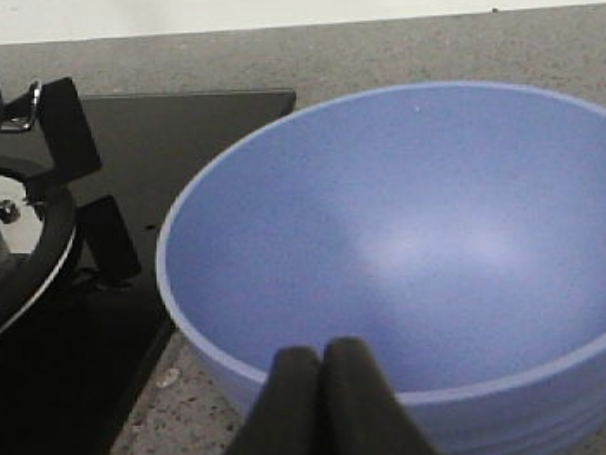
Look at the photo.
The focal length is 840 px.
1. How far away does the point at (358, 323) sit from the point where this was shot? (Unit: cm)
29.3
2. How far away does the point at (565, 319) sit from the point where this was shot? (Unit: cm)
27.3
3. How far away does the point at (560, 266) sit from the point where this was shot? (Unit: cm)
28.7
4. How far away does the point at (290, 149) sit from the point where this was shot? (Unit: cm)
29.4
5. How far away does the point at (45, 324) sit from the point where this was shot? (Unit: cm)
33.7
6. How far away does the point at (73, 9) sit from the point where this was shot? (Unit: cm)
60.3
